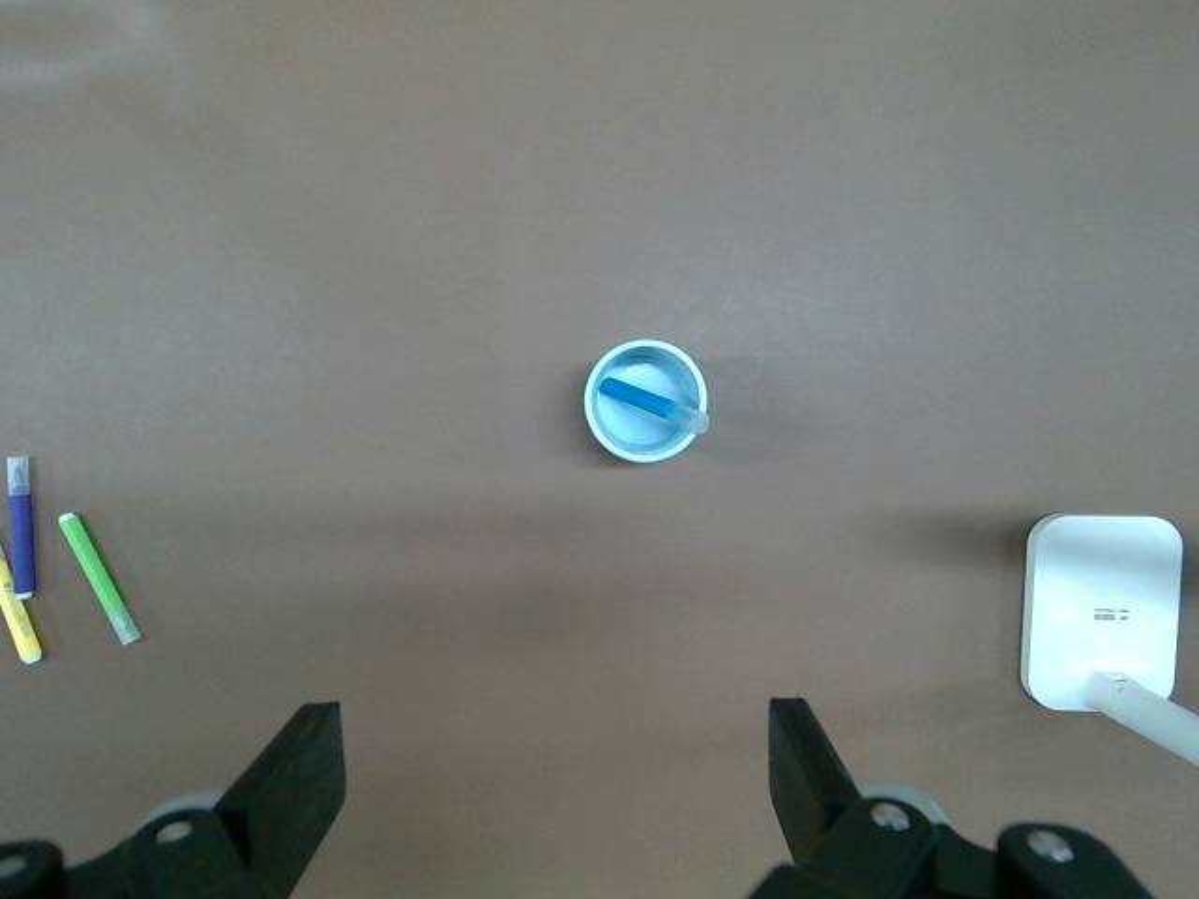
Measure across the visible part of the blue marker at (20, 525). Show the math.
True size ~ 12.9 cm
Opposite edges: (17, 457), (25, 597)
Size in the image = sqrt((25 - 17)**2 + (597 - 457)**2) = 140 px
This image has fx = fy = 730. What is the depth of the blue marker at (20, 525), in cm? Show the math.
Distance from the camera = focal length * true size / size in the image = 730 * 12.9 / 140 = 67.3 cm
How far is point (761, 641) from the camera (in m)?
0.636
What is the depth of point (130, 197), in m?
0.637
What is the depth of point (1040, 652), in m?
0.609
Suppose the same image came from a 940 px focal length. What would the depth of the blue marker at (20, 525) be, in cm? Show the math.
Distance from the camera = focal length * true size / size in the image = 940 * 12.9 / 140 = 86.6 cm
